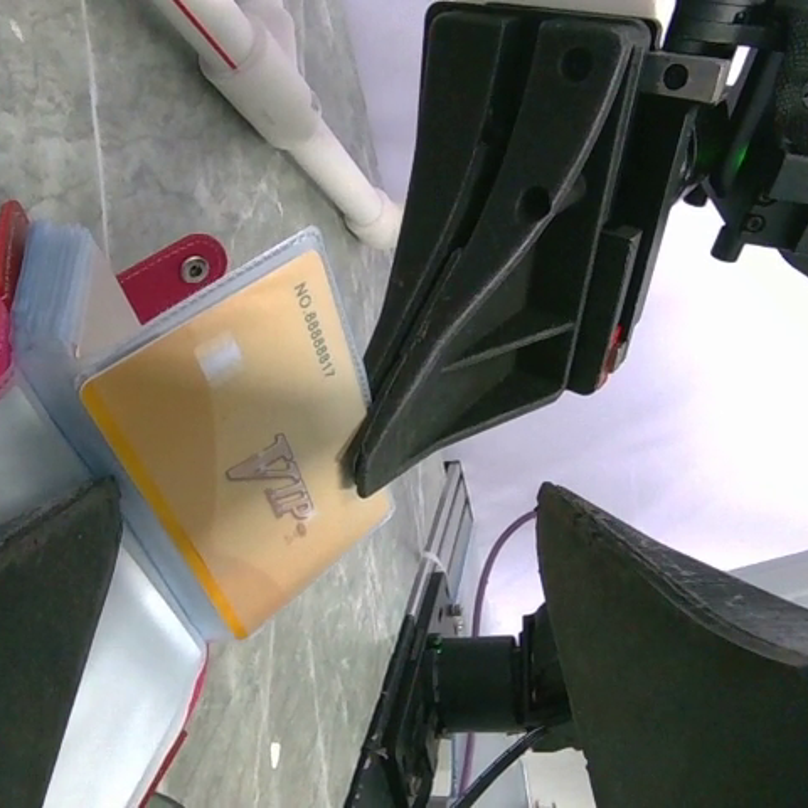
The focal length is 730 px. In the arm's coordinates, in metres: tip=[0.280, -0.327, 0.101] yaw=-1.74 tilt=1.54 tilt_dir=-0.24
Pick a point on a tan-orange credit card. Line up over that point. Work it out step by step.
Tan-orange credit card: pixel (228, 404)
Spot straight below the gripper: (223, 510)
Gap right in the image ~ -0.017 m
Gap up in the image ~ 0.014 m
Image right, in the arm's axes = (cos(yaw), sin(yaw)) = (cos(-1.74), sin(-1.74)) = (-0.168, -0.986)
Image up, in the arm's axes = (-sin(yaw), cos(yaw)) = (0.986, -0.168)
Move = gap right * image right + gap up * image up = -0.017 * (-0.168, -0.986) + 0.014 * (0.986, -0.168) = (0.017, 0.014) m
New position = tip + move = (0.280, -0.327) + (0.017, 0.014) = (0.297, -0.313) m
Length of the move = sqrt(0.017**2 + 0.014**2) = 0.022 m
Already lined up (within 0.02 m)? 0.022 >= 0.02, so no
